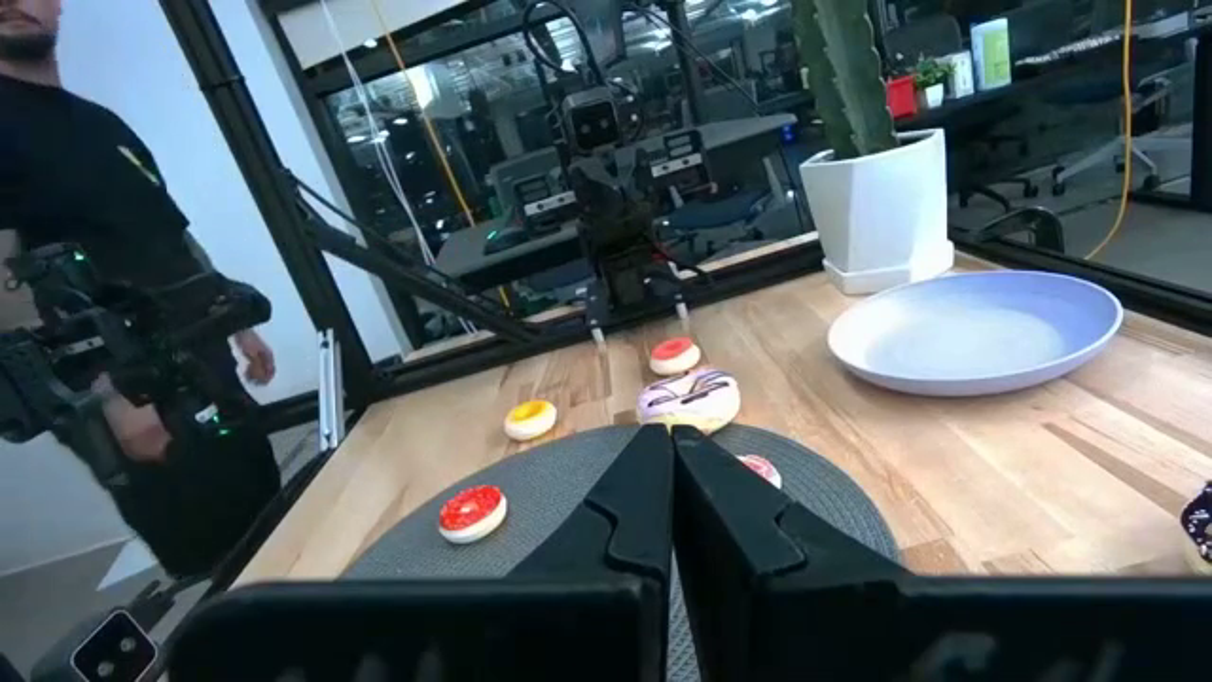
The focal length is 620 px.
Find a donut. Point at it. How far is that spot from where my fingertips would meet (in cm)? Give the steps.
Where the fingertips would meet: pixel (677, 449), depth ≈ 10.9 cm
Donut: pixel (474, 510), depth ≈ 43.1 cm
Ahead = object depth − fingertip depth = 43.1 − 10.9 = 32.2 cm
Right of the fingertips ≈ -11.0 cm
Down from the fingertips ≈ 9.8 cm
Distance = √(ahead² + right² + down²) = √(32.2² + (-11.0)² + 9.8²) = 35.4 cm
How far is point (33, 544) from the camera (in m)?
2.59
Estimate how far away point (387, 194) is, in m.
3.54
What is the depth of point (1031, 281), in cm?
49.7
